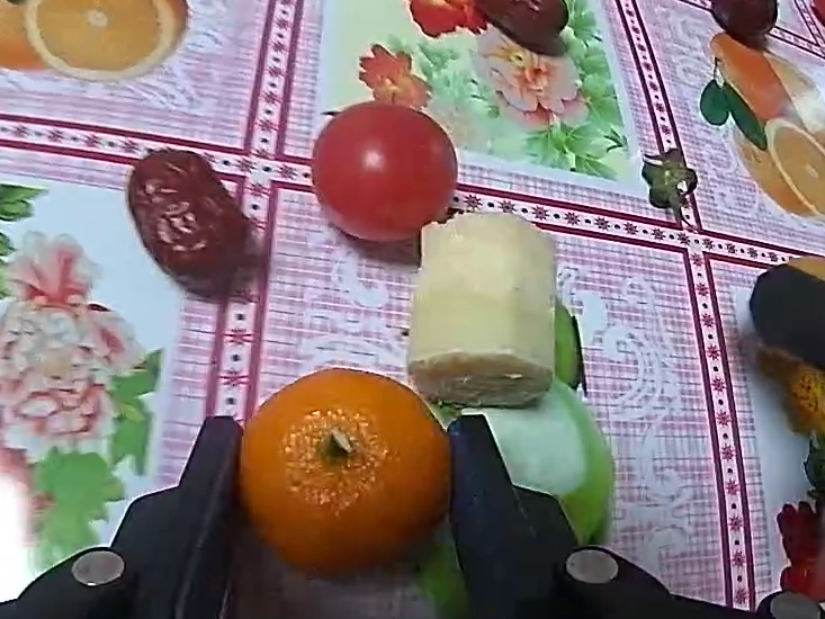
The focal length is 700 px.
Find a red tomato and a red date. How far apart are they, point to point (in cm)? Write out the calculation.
Red tomato: at (385, 167), depth ~ 14.1 cm
Red date: at (190, 220), depth ~ 13.5 cm
Gap in the image plane ~ 4.0 cm
Depth gap = 14.1 - 13.5 = 0.6 cm
Straight-line distance = sqrt(gap in the image plane**2 + depth gap**2) = sqrt(4.0**2 + 0.6**2) = 4.0 cm
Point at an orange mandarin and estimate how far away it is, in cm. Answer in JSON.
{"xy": [344, 468], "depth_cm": 9.9}
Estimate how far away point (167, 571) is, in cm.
7.5
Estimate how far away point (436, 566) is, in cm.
12.8
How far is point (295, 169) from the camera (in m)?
0.167
